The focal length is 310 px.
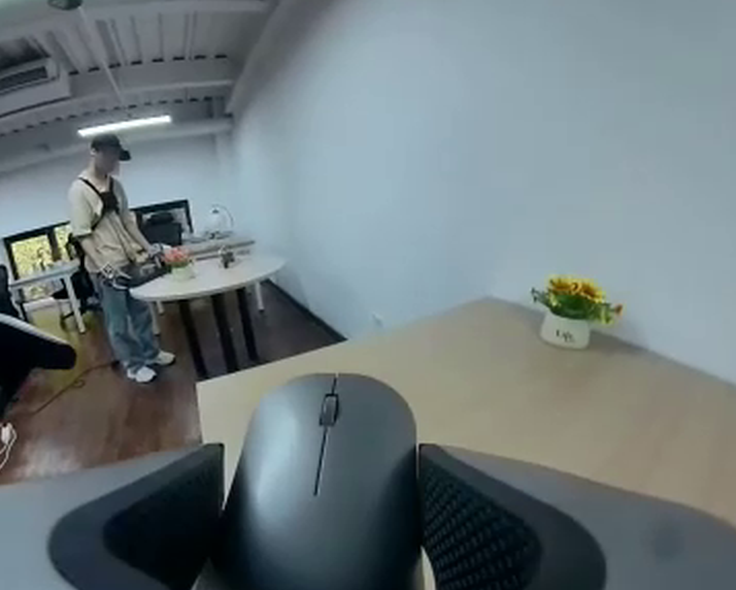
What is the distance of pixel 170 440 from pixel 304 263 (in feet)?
6.524

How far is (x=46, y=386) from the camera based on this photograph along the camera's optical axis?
181.1 cm

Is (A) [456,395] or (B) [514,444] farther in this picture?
(A) [456,395]

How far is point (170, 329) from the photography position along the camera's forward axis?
3.074m

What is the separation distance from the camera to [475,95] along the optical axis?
3.357 ft

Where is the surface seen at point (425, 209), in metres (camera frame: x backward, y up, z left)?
(-1.419, 0.394, -0.271)

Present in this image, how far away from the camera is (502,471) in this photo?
2.69 inches

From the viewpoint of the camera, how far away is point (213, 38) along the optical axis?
9.745 feet

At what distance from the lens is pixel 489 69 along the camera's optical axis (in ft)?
3.060

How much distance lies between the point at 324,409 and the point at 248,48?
4.553 m

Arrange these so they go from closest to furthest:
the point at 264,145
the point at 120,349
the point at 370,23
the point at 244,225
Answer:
1. the point at 370,23
2. the point at 120,349
3. the point at 264,145
4. the point at 244,225

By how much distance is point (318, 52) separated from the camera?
1.864 metres

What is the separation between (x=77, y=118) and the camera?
3.766m

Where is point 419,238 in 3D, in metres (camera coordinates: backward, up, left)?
(-1.506, 0.275, -0.253)

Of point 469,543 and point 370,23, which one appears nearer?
point 469,543

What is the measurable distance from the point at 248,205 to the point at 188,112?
2.733 meters

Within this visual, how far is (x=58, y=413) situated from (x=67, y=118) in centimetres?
559.1

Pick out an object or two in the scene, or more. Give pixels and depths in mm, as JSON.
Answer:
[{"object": "black computer mouse", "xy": [328, 543], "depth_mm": 68}, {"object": "person", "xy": [108, 271], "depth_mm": 1694}]
